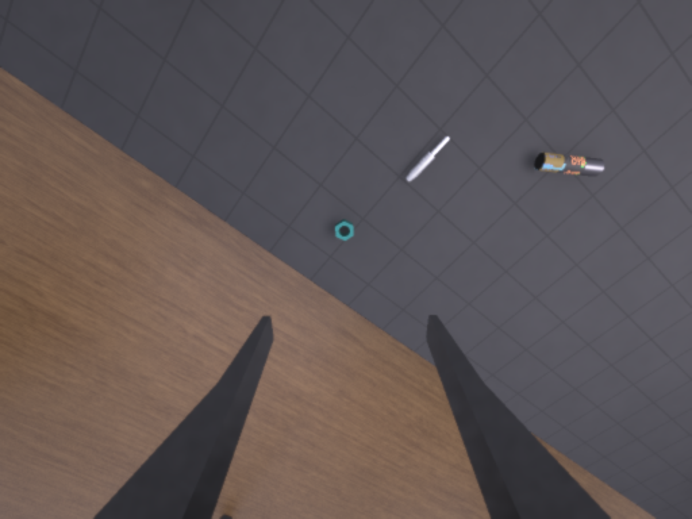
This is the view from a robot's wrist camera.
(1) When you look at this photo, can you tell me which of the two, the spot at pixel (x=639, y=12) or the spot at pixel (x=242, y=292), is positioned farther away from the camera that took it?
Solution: The spot at pixel (x=242, y=292).
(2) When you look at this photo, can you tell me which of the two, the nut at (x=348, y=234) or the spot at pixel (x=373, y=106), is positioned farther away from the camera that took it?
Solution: The nut at (x=348, y=234).
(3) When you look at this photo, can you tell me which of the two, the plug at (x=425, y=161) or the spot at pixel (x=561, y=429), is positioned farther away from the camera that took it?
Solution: The spot at pixel (x=561, y=429).
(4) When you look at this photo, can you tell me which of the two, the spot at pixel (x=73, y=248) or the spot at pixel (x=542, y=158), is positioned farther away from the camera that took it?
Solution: The spot at pixel (x=73, y=248).
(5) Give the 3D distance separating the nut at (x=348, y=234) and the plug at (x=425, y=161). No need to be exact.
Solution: 9 cm.
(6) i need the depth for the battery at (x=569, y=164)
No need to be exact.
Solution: 24 cm.
